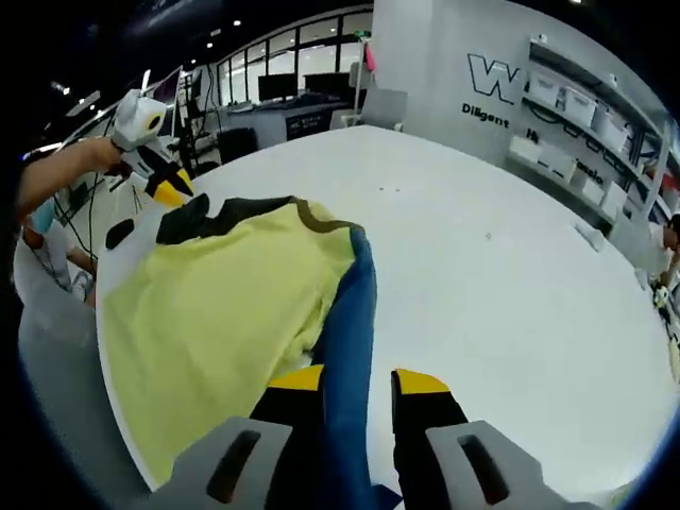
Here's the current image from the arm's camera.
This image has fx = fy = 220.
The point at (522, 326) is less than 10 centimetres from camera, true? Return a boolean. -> false
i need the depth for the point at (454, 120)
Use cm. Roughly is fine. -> approximately 188 centimetres
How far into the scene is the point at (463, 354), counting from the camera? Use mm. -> approximately 202 millimetres
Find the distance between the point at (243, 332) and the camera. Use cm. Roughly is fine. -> approximately 21 centimetres
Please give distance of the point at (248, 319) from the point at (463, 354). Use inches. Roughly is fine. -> approximately 9 inches
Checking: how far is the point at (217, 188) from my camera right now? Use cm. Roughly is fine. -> approximately 44 centimetres
